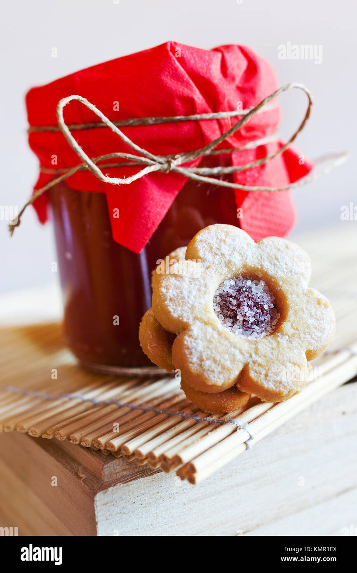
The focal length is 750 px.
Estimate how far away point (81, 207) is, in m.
0.276
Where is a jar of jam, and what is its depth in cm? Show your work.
Location: (119, 269)
Opposite edges: (69, 346), (207, 159)
Apparent size = √((207 - 69)² + (346 - 159)²) = 232 px
Real size ≈ 8.7 cm
Depth = focal length × real size / apparent size = 750 × 8.7 / 232 = 28.1 cm
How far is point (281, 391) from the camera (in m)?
0.229
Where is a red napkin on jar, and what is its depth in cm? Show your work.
Location: (168, 97)
Opposite edges: (29, 120), (311, 163)
Apparent size = √((311 - 29)² + (163 - 120)²) = 285 px
Real size ≈ 9.7 cm
Depth = focal length × real size / apparent size = 750 × 9.7 / 285 = 25.5 cm
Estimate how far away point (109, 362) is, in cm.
29.7
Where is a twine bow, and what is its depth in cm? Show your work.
Location: (178, 158)
Opposite edges: (43, 167), (345, 152)
Apparent size = √((345 - 43)² + (167 - 152)²) = 302 px
Real size ≈ 10.1 cm
Depth = focal length × real size / apparent size = 750 × 10.1 / 302 = 25.1 cm
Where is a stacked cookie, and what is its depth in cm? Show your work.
Location: (236, 319)
Opposite edges: (153, 300), (332, 338)
Apparent size = √((332 - 153)² + (338 - 300)²) = 183 px
Real size ≈ 5.7 cm
Depth = focal length × real size / apparent size = 750 × 5.7 / 183 = 23.4 cm
